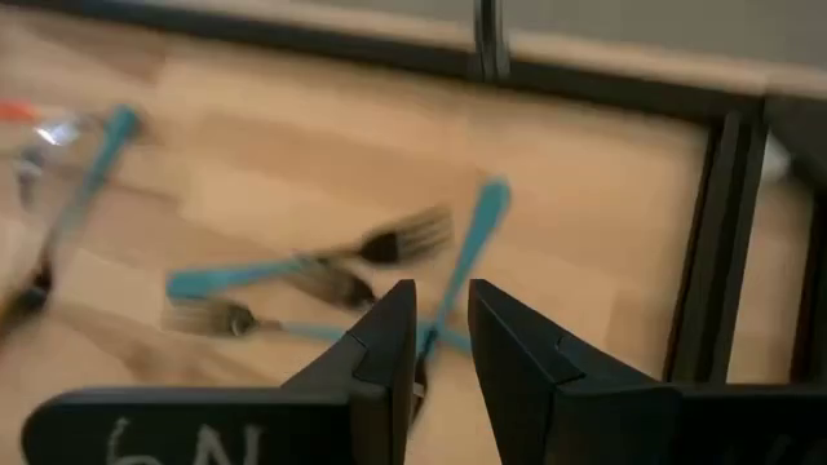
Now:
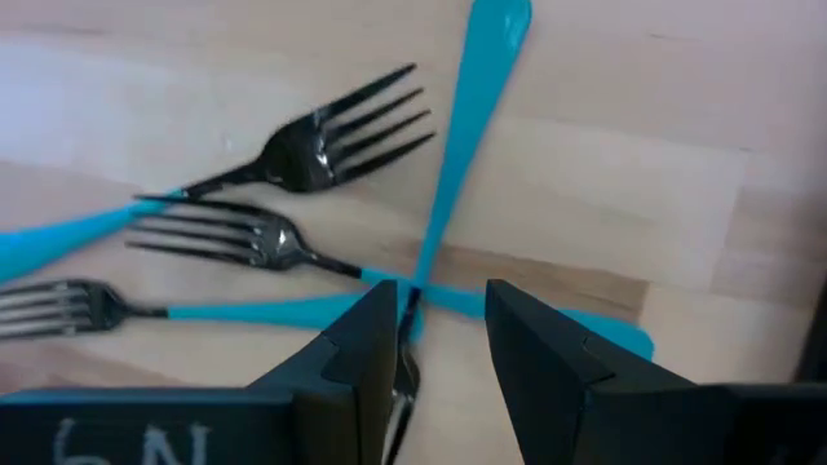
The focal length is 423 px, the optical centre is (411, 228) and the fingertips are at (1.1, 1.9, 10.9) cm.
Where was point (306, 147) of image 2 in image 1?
[385, 239]
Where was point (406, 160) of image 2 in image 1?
[437, 256]
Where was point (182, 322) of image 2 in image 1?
[288, 337]
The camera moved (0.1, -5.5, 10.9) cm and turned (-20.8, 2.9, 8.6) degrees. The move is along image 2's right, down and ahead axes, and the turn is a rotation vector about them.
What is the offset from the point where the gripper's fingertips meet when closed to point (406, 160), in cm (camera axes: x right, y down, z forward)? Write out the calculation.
In image 1: (437, 256)
Lens distortion: small
With the camera's turn undone = (437, 256) rotated by (20.8, -2.9, -8.6) degrees = (408, 96)
Parallax in y = 96 - 160 = -64 px
Pixels from centre = 96 - 228 = -132 px
Depth = (focal length · move down - pixels from centre · move ahead) / parallax = (423 · (-5.5) - (-132) · 10.9) / (-64) = (-2326.5 - (-1438.8)) / (-64) = -887.7 / (-64) = 13.9 cm
Right of the camera = (x - centre x) · depth / focal length = (406 - 411) · 13.9 / 423 = -0.2 cm
Down from the camera = (y - centre y) · depth / focal length = (160 - 228) · 13.9 / 423 = -2.2 cm
Offset = (right, down, depth) - fingertips = (-0.2, -2.2, 13.9) - (1.1, 1.9, 10.9) = (-1.3, -4.1, 3.0) cm
Between the fingers? no
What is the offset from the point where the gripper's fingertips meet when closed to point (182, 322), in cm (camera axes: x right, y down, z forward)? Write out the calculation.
In image 1: (288, 337)
Lens distortion: small
With the camera's turn undone = (288, 337) rotated by (20.8, -2.9, -8.6) degrees = (275, 200)
Parallax in y = 200 - 322 = -122 px
Pixels from centre = 200 - 228 = -28 px
Depth = (focal length · move down - pixels from centre · move ahead) / parallax = (423 · (-5.5) - (-28) · 10.9) / (-122) = (-2326.5 - (-305.2)) / (-122) = -2021.3 / (-122) = 16.6 cm
Right of the camera = (x - centre x) · depth / focal length = (182 - 411) · 16.6 / 423 = -9.0 cm
Down from the camera = (y - centre y) · depth / focal length = (322 - 228) · 16.6 / 423 = 3.7 cm
Offset = (right, down, depth) - fingertips = (-9.0, 3.7, 16.6) - (1.1, 1.9, 10.9) = (-10.1, 1.8, 5.7) cm
Between the fingers? no
